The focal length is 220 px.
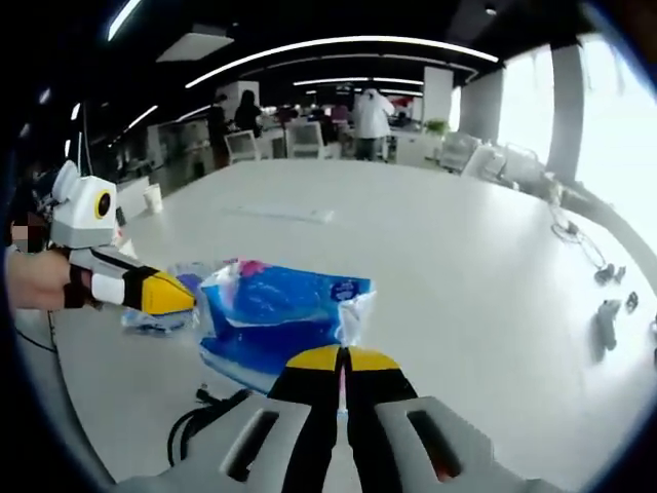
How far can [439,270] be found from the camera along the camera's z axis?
0.31m

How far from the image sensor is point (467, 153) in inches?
94.23

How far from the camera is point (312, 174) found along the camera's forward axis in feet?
2.40

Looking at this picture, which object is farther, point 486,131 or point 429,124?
point 486,131

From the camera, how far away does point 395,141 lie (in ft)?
8.45

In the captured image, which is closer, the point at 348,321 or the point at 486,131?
the point at 348,321

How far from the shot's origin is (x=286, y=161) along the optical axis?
946 mm

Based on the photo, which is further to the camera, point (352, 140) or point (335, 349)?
point (352, 140)

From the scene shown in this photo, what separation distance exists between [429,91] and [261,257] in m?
5.68

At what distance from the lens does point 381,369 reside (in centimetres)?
8.3

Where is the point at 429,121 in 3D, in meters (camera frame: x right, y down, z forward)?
(1.414, -2.027, 2.771)

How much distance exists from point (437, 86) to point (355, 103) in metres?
3.37

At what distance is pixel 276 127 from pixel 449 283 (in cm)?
372.7

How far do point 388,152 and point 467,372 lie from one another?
2.96m

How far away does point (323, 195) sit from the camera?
552 mm

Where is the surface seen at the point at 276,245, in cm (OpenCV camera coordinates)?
(-10.8, -0.8, 36.4)

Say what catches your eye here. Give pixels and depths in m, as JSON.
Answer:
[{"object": "pack", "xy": [277, 319], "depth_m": 0.146}]

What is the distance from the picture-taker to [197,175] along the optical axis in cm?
378.0
